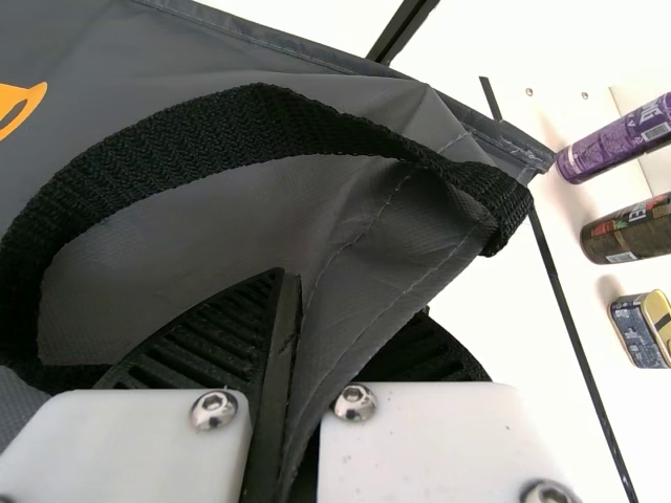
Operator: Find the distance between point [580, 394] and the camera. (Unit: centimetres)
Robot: 48.6 centimetres
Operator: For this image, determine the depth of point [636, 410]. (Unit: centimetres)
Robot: 51.7 centimetres
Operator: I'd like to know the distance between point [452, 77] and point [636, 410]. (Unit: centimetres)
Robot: 49.2 centimetres
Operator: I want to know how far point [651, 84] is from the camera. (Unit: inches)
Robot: 26.1 inches
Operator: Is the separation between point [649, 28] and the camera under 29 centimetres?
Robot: no
